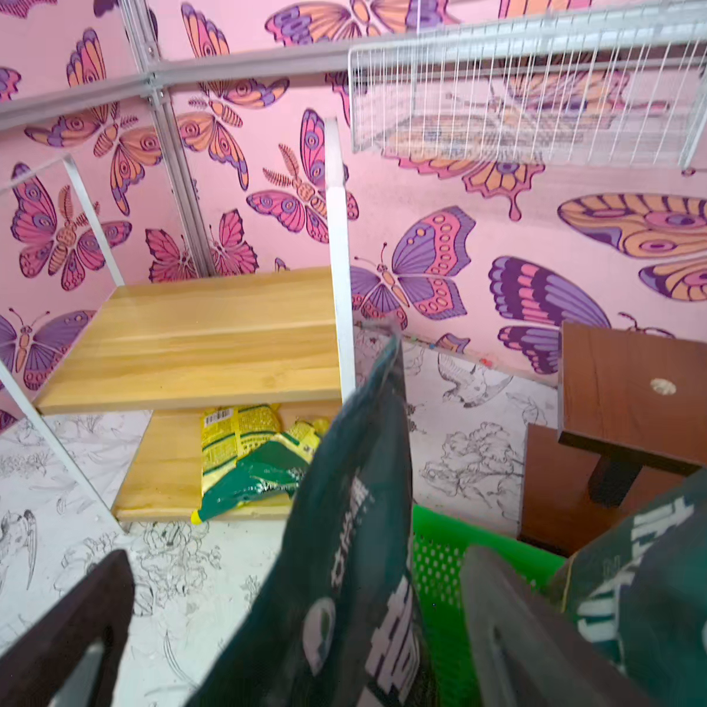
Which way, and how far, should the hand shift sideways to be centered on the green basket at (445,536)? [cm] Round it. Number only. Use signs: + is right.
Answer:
13
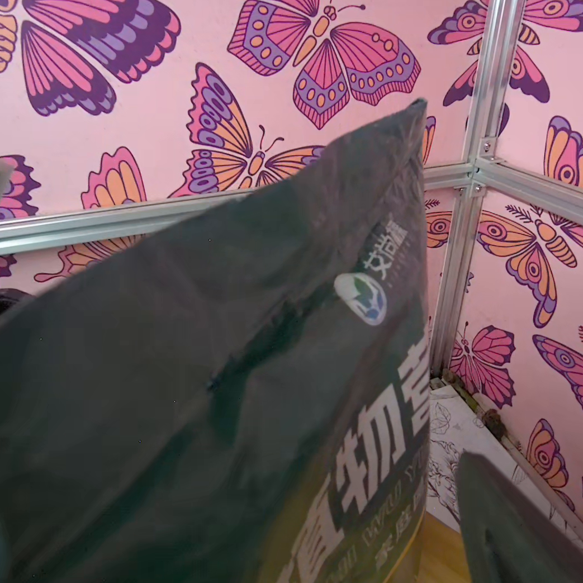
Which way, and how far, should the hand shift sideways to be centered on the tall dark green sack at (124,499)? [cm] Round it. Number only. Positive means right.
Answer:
-3
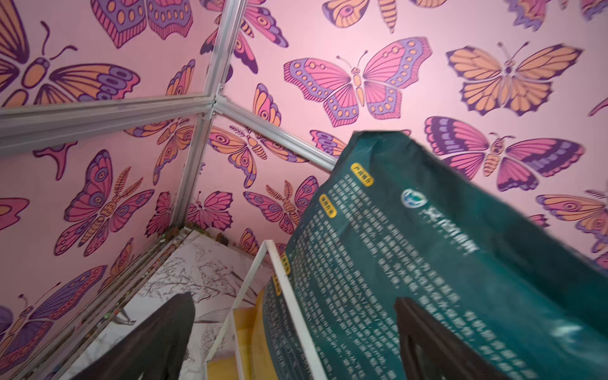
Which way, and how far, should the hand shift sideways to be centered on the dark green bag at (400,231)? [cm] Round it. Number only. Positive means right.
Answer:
8
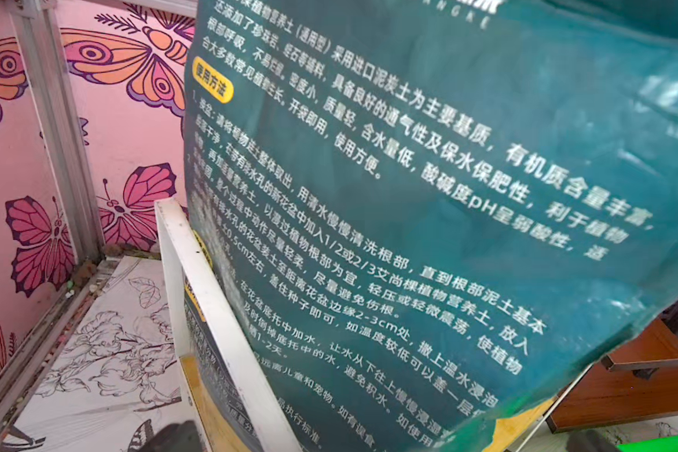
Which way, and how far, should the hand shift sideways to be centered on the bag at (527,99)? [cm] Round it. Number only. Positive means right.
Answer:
3
